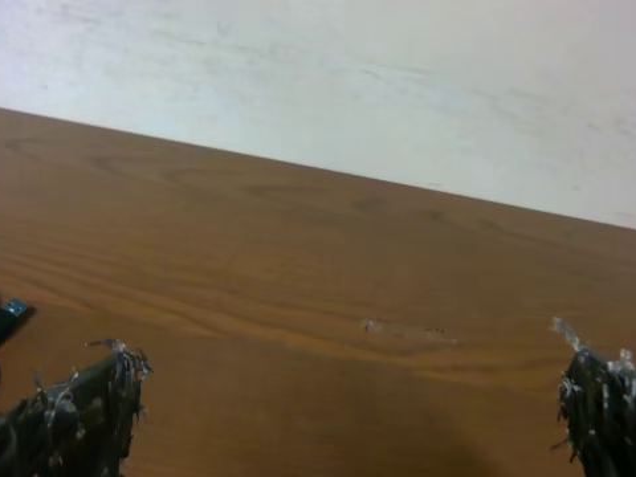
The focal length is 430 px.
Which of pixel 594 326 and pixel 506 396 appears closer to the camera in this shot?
pixel 506 396

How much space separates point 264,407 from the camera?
11.03 inches

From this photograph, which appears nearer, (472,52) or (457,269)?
(457,269)

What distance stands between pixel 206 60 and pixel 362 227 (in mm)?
304

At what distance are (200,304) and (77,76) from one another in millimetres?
439

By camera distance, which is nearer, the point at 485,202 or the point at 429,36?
the point at 429,36

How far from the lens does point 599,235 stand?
22.38 inches

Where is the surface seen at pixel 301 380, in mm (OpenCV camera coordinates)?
(-11, 99, 301)

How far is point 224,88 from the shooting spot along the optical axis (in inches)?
22.89

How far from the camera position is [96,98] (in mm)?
613

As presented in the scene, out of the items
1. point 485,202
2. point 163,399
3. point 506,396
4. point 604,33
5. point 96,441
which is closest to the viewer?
point 96,441

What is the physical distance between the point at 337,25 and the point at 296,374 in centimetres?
42.1

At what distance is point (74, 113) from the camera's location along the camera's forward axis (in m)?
0.629

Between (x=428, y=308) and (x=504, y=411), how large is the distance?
111 millimetres

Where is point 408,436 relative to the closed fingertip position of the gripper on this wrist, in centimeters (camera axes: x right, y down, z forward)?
(5.4, 9.4, 18.0)

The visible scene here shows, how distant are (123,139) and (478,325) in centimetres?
51.7

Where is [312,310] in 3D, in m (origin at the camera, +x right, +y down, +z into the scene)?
(-0.004, 0.061, 0.364)

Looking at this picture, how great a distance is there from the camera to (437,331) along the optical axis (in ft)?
1.187

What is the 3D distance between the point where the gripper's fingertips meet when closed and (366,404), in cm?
21.4

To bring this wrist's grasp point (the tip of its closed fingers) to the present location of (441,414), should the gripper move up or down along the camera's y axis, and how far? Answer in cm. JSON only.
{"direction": "down", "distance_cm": 8.7}

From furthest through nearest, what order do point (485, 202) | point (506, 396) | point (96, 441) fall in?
1. point (485, 202)
2. point (506, 396)
3. point (96, 441)

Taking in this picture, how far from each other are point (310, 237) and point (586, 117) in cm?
39.6

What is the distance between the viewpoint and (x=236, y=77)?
57.2 cm

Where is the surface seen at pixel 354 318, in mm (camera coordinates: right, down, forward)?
(31, 68, 363)

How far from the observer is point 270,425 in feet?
0.885

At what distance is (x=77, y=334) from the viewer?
311mm

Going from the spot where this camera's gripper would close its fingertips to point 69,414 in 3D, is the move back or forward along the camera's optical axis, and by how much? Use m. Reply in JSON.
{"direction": "back", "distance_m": 0.017}
